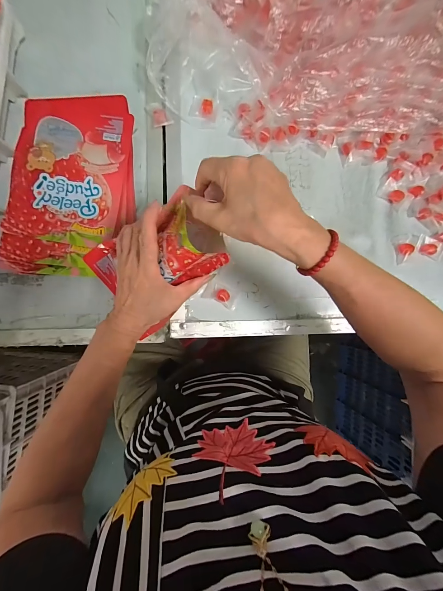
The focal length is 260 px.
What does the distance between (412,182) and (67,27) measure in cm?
64.3

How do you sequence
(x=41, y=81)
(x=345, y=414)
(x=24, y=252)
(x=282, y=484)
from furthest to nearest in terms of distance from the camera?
(x=345, y=414) > (x=41, y=81) > (x=24, y=252) > (x=282, y=484)

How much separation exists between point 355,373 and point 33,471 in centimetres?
109.6

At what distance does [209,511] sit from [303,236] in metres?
0.227

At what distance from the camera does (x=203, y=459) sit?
0.775 feet

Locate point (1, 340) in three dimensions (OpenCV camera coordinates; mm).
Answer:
(-342, 71, 397)

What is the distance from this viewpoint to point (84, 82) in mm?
427

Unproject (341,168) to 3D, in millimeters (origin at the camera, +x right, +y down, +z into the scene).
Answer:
(208, -219, 443)

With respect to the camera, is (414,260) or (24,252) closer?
(24,252)

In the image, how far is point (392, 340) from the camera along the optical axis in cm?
24.5

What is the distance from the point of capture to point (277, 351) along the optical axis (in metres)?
0.545

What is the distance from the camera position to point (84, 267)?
38.7cm

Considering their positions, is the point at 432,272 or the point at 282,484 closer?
the point at 282,484

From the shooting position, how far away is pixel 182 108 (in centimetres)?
42.2

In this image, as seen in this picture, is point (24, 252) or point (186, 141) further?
point (186, 141)

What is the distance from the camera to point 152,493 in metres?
0.214

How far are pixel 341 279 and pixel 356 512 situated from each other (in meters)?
0.173

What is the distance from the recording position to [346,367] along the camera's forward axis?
44.02 inches

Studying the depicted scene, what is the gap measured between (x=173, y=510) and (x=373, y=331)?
0.768ft

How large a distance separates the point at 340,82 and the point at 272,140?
12.5 cm

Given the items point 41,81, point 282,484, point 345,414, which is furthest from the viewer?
point 345,414

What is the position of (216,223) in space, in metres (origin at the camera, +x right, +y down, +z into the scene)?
(-0.004, -0.064, 0.230)

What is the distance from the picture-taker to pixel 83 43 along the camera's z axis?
1.421ft
